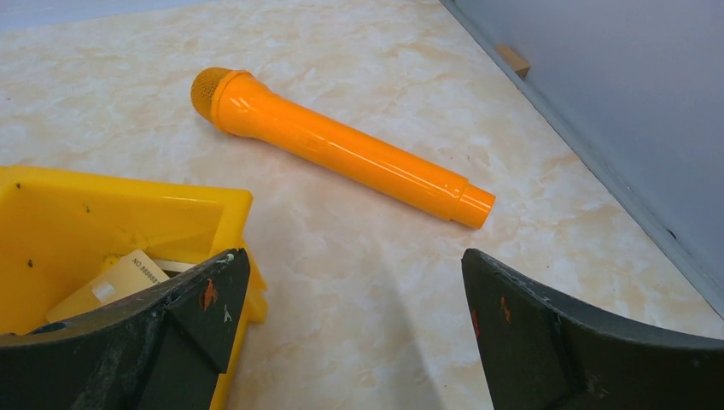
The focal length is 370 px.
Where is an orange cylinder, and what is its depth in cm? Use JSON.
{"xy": [235, 102], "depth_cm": 26.1}
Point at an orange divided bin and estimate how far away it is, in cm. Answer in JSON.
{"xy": [78, 218], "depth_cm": 18.4}
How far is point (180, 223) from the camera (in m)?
0.18
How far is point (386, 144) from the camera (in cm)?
25.0
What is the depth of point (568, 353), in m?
0.07
